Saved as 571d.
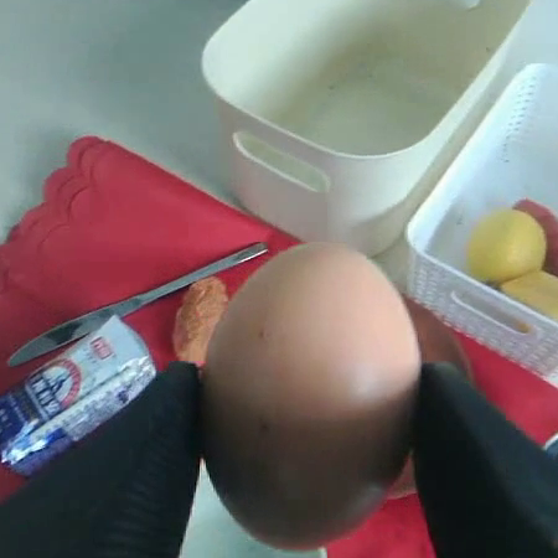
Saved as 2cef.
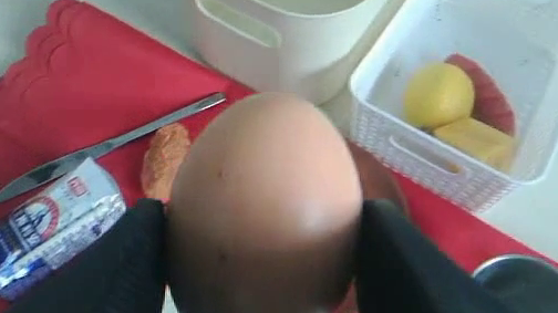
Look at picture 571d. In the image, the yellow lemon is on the right.
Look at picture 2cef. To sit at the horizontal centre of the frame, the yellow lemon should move left.
